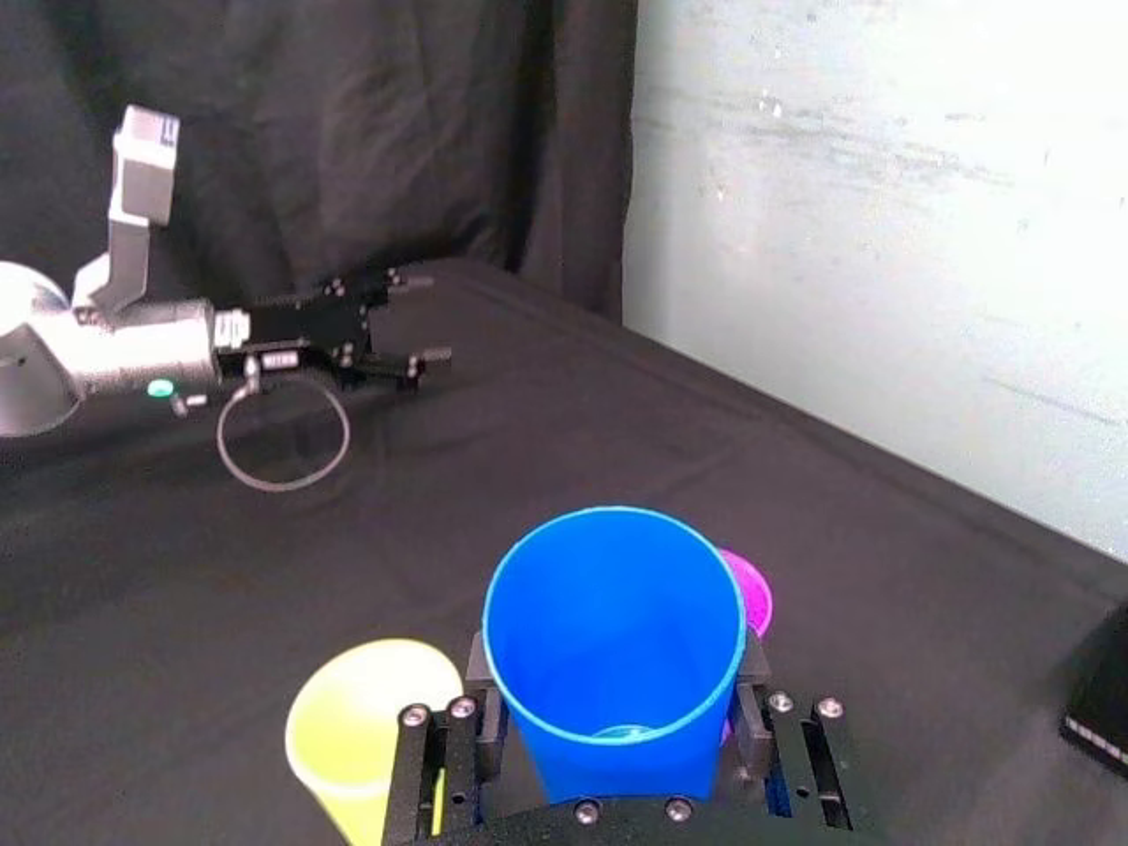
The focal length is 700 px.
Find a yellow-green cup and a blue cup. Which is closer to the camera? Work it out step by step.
Yellow-green cup: pixel (342, 723), depth ≈ 27.1 cm
Blue cup: pixel (612, 617), depth ≈ 19.0 cm
Comparison: 19.0 < 27.1
Closer to the camera: blue cup
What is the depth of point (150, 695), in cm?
36.4
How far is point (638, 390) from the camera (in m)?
0.62
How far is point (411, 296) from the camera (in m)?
0.84
